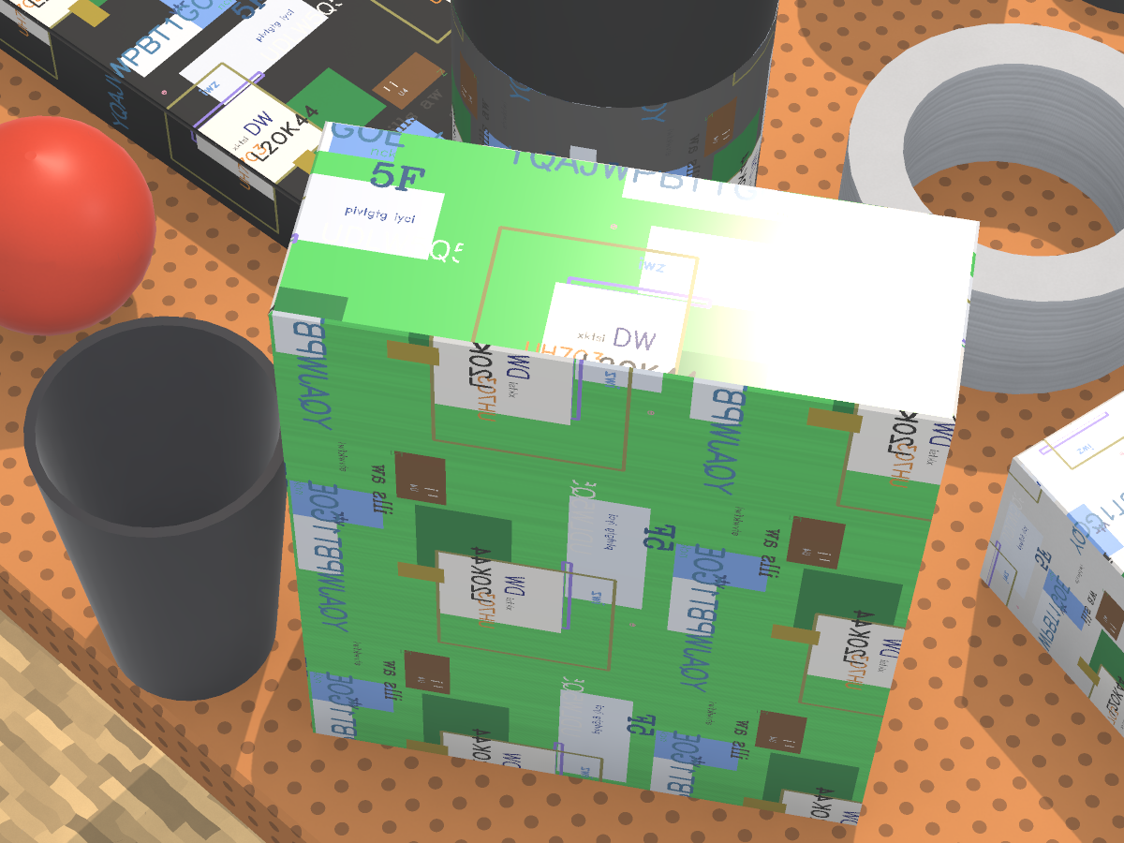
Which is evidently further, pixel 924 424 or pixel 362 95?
pixel 362 95

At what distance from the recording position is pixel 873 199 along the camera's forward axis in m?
0.856

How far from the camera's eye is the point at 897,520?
66.0cm

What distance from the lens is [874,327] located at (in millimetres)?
638

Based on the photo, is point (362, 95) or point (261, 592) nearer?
point (261, 592)

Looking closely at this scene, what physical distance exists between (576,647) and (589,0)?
167 millimetres

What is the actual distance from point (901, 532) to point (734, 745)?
0.122 m

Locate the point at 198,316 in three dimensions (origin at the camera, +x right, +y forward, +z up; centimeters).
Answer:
(-11.4, 88.5, 3.3)

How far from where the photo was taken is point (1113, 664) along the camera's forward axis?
0.792m

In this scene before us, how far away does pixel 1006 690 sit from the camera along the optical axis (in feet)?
2.679

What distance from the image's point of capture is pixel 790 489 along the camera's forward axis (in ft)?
2.158

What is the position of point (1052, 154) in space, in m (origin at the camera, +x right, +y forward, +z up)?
(0.159, 0.917, 0.087)

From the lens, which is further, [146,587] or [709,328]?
[146,587]

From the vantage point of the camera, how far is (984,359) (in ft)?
2.829

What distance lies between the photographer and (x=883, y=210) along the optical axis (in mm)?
657

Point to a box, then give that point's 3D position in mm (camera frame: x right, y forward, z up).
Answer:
(611, 463), at (11, 662, -10)

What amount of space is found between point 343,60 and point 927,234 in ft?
1.000

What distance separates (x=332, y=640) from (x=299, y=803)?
0.200ft
